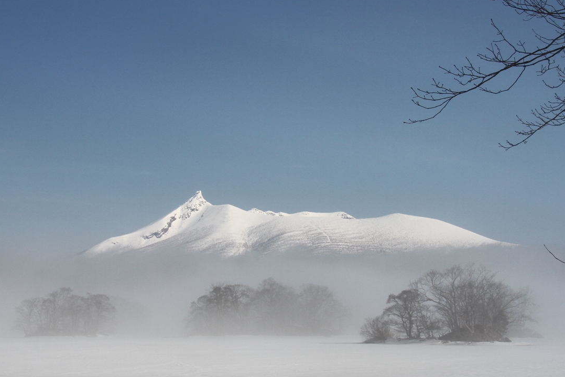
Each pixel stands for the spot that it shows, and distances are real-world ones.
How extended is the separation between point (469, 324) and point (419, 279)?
6.04 metres

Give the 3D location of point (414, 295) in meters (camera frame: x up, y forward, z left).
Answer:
(-8.79, 49.30, -10.73)

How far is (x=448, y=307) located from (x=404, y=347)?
31.0 ft

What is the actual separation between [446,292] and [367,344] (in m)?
7.48

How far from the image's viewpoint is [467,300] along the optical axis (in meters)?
47.3

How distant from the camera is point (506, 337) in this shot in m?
47.3

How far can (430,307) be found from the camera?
49.5m

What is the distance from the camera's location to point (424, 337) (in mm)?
49047

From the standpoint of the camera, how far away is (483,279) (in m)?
48.9

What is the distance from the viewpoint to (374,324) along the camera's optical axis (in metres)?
51.9

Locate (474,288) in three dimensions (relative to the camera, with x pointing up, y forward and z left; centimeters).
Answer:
(-790, 4817, -1509)

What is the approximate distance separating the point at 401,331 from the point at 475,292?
6.92m

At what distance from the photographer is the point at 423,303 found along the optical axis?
1949 inches

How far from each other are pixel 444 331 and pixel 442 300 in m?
3.09

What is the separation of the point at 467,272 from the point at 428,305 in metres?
4.41

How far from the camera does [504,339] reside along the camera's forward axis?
153 ft

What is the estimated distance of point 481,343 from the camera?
44.1 meters

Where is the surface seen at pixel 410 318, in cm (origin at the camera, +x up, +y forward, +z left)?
(-1069, 4948, -1046)
